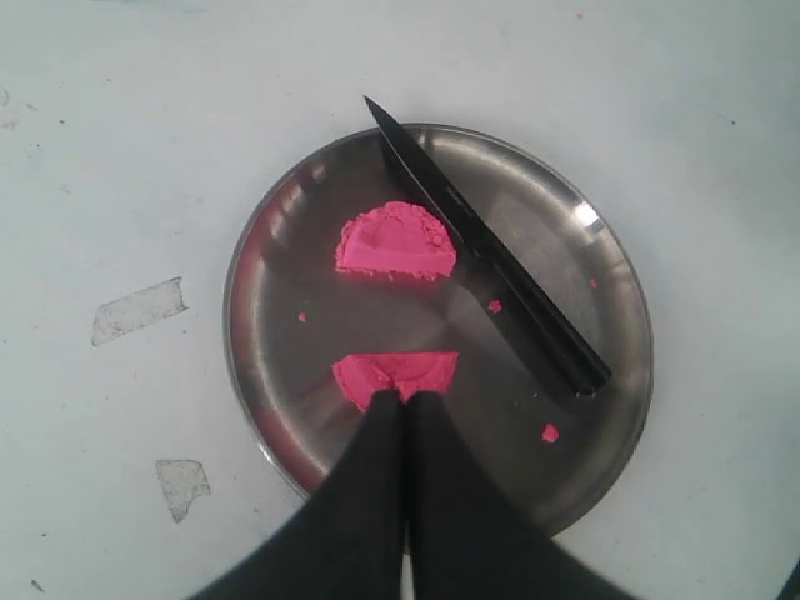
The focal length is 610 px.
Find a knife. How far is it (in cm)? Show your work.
Pixel: (488, 256)
Opposite edges: (386, 110), (598, 388)
Size in pixels = √((598 − 386)² + (388 − 110)²) = 350 px
Physical size ≈ 22.2 cm
Depth = focal length × physical size ÷ size in pixels = 610 × 22.2 ÷ 350 = 38.7 cm
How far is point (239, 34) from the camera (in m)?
0.418
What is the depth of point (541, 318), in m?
0.382
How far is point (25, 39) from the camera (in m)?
0.380
